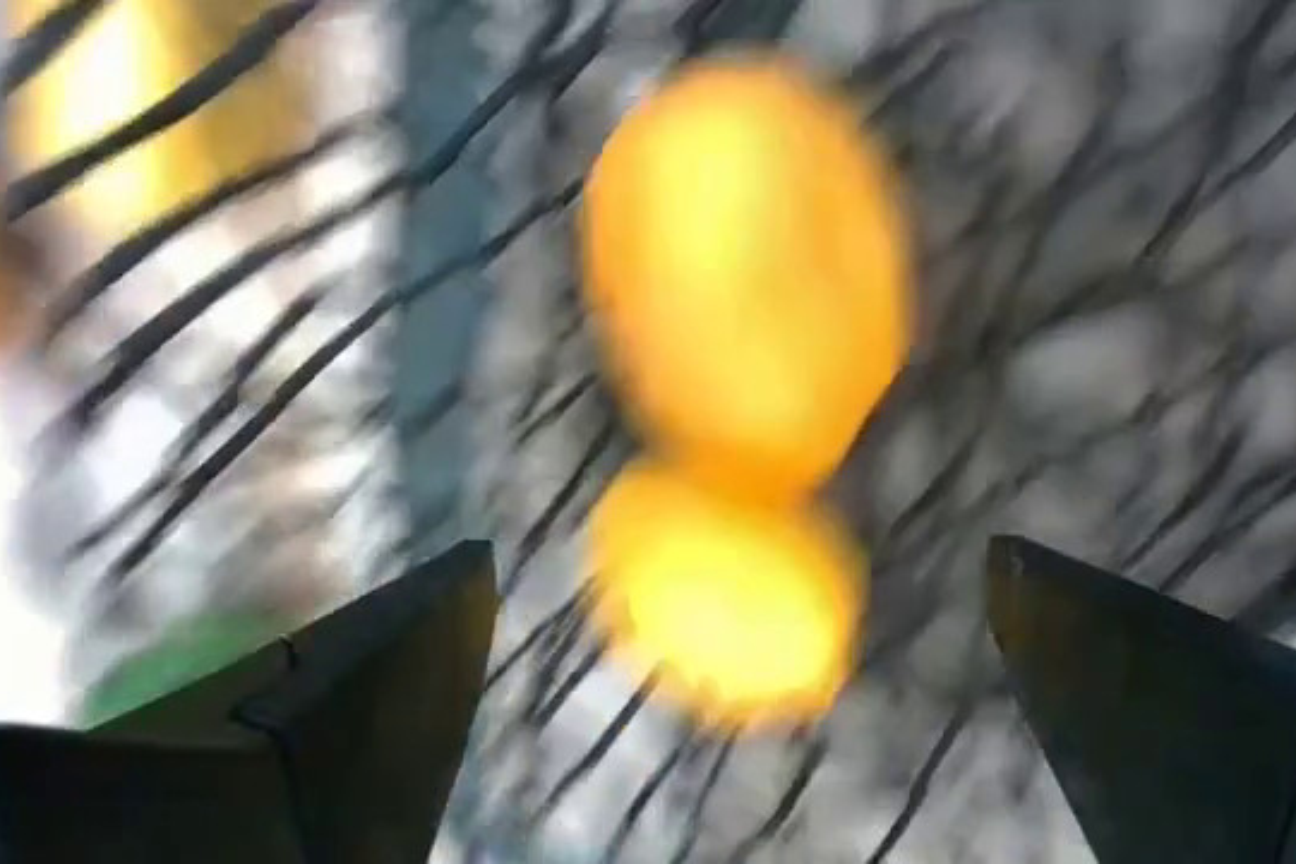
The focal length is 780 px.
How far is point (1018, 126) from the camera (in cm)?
16.9
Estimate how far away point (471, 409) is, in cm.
22.0
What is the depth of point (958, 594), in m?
0.210
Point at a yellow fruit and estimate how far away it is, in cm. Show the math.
Position in the image: (726, 572)
Edges: (594, 570), (855, 644)
Size in pixels = √((855 - 594)² + (644 - 570)²) = 271 px
Actual size ≈ 5.9 cm
Distance from the camera = focal length × actual size / size in pixels = 780 × 5.9 / 271 = 17.0 cm
